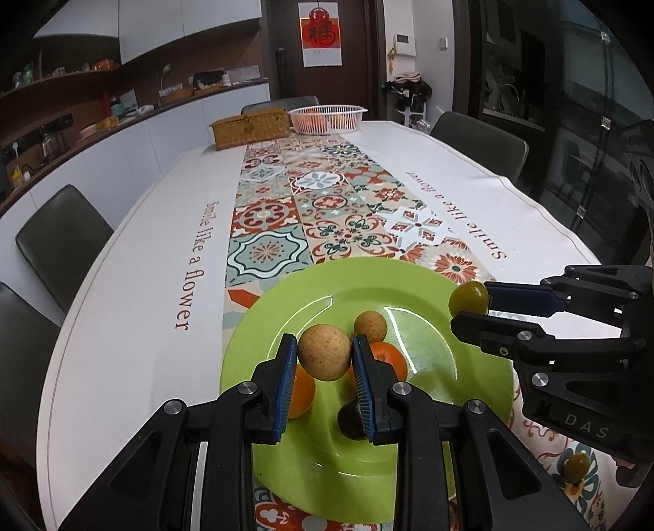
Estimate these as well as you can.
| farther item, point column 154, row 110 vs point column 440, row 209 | point column 154, row 110 |
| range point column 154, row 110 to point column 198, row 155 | 114.1 cm |
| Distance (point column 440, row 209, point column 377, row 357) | 28.4 cm |
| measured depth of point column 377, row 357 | 15.0 cm |
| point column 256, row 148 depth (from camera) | 64.8 cm |
